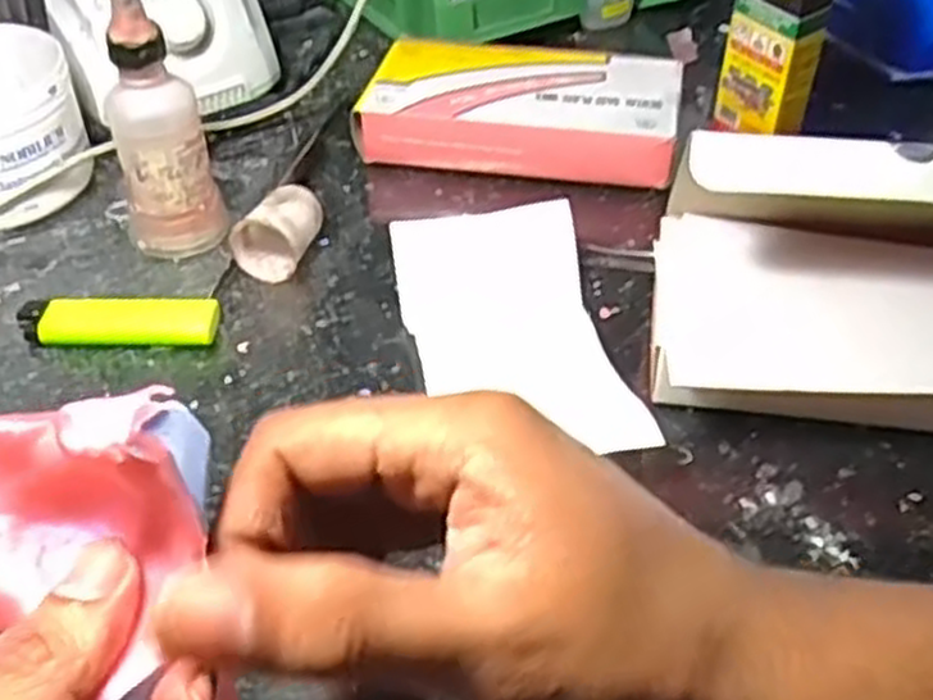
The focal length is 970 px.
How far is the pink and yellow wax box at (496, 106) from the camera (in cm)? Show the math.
Endpoints: (356, 101), (676, 130)
True span: about 16.3 cm
Span in pixels = sqrt((676 - 356)^2 + (130 - 101)^2) = 321 px
Depth = focal length * true span / span in pixels = 970 * 16.3 / 321 = 49.3 cm
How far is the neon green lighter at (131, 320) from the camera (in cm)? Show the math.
Endpoints: (17, 321), (220, 321)
True span: about 8.2 cm
Span in pixels = 220 - 17 = 203 px
Depth = focal length * true span / span in pixels = 970 * 8.2 / 203 = 39.2 cm
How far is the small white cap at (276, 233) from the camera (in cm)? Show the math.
Endpoints: (303, 185), (249, 275)
True span: about 4.6 cm
Span in pixels = sqrt((303 - 249)^2 + (275 - 185)^2) = 105 px
Depth = focal length * true span / span in pixels = 970 * 4.6 / 105 = 42.5 cm
